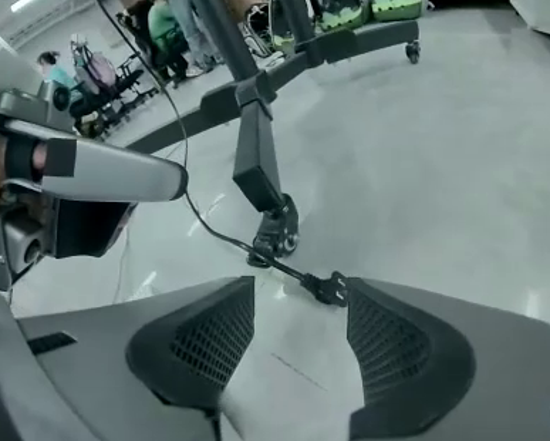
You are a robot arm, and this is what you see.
| nearer item, the point at (x=220, y=71) vs the point at (x=378, y=138) | The point at (x=378, y=138). |
| d(the point at (x=472, y=241), the point at (x=112, y=249)) | 0.608 m. |
| nearer item, the point at (x=142, y=128) vs the point at (x=112, y=249) | The point at (x=112, y=249). |
